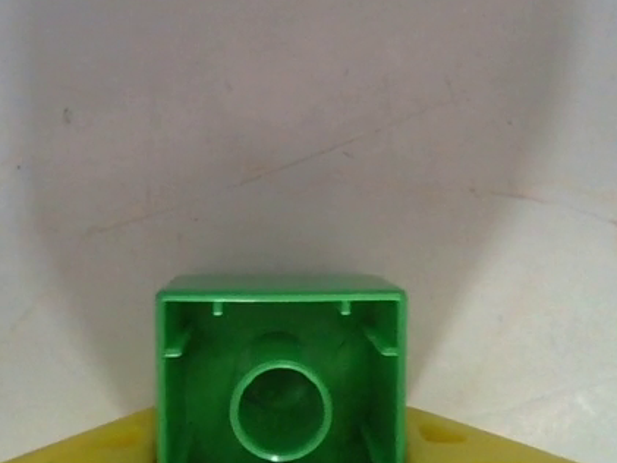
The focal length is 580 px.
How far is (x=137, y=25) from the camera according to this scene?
90 millimetres

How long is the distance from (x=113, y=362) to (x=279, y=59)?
5.6cm

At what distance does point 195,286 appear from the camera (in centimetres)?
7.7

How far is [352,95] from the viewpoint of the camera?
9.5 centimetres

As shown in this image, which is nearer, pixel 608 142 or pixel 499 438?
pixel 499 438

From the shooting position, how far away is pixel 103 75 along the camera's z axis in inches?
3.55

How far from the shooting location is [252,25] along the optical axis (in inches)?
3.64

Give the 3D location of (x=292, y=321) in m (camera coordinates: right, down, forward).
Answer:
(-0.002, 0.013, 0.086)

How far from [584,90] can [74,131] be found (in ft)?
0.278

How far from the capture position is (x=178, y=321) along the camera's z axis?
7.8 centimetres

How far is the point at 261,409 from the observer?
8.2 cm

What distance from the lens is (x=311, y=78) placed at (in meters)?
0.094

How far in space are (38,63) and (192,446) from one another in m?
0.064

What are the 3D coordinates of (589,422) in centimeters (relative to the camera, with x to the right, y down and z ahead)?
(4.8, 3.3, 10.1)

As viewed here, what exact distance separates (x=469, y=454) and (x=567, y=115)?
0.191 ft

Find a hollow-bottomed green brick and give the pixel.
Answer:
[280,430]
